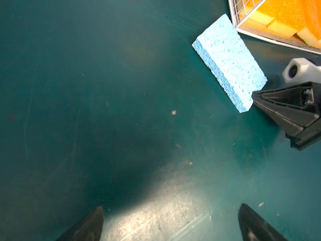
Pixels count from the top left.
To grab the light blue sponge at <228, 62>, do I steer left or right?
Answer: right
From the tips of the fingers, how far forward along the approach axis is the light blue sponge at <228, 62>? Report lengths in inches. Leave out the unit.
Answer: 5.7
